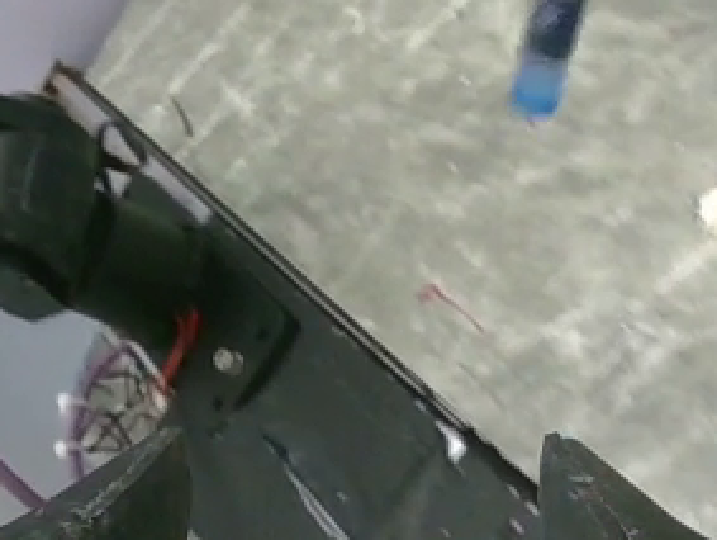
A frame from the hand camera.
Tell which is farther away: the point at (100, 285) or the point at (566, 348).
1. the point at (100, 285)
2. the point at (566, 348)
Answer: 1.
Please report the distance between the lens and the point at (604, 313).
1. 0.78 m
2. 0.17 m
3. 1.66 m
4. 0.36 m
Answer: 4.
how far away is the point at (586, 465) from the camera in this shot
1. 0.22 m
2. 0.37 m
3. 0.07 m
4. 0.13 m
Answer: 4.
